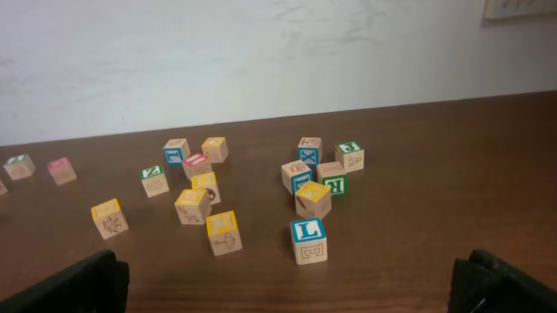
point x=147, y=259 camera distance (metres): 0.344
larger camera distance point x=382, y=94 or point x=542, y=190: point x=382, y=94
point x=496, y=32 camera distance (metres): 0.552
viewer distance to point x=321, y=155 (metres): 0.480
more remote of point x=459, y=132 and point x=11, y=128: point x=11, y=128
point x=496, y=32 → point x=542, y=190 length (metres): 0.329
